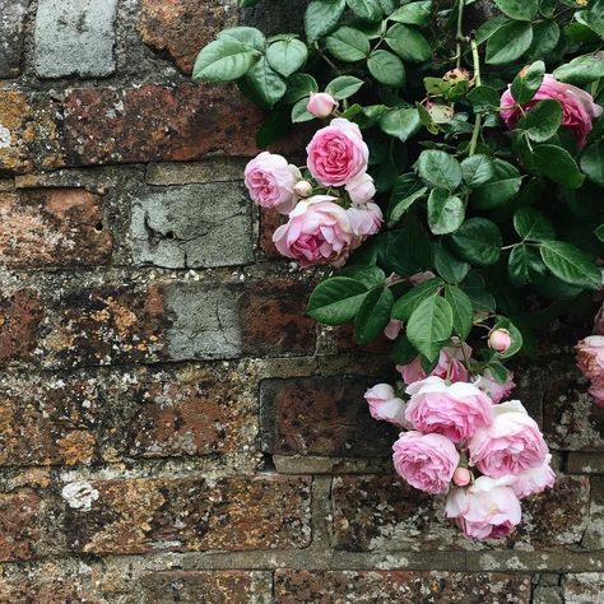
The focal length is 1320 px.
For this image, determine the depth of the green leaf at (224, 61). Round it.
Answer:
116 centimeters
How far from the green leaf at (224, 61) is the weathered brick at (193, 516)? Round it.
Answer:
42 centimeters
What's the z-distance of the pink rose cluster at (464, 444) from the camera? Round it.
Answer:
110 centimeters
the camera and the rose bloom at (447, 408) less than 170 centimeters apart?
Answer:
yes
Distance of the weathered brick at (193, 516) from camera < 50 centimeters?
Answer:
no
